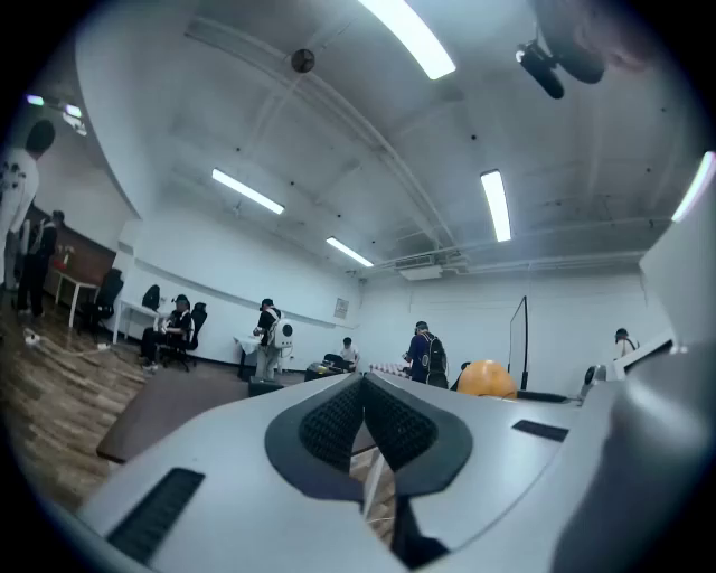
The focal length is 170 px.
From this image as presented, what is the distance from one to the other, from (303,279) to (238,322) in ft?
6.532

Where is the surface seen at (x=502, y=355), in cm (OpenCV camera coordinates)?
(287.7, 137.4, 272.4)

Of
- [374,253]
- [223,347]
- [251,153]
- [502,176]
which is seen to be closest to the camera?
[502,176]

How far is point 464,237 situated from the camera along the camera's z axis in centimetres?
332.7

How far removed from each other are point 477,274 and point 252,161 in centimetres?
527.0

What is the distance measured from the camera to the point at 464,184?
7.172 feet

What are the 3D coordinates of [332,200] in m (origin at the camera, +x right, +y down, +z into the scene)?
(-0.568, -1.739, 3.140)

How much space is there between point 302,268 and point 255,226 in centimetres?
163.8

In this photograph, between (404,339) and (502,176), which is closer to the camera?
(502,176)

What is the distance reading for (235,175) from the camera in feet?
8.295

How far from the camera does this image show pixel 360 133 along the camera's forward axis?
1.765 meters

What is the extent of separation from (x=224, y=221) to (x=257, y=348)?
3010 mm

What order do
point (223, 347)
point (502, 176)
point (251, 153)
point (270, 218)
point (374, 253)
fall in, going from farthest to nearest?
point (374, 253), point (270, 218), point (223, 347), point (251, 153), point (502, 176)

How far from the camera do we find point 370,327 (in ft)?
16.949

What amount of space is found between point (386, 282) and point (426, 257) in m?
1.926

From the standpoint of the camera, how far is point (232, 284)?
129.24 inches

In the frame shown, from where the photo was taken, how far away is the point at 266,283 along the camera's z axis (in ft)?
12.632

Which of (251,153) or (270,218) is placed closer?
(251,153)

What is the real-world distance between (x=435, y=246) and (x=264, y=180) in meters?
3.908

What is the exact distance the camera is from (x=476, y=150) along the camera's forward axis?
64.72 inches

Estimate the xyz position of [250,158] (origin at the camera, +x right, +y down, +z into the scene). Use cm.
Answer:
(-193.9, -226.4, 221.2)

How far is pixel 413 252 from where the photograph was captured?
4.299 m

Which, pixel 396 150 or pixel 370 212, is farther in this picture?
pixel 370 212
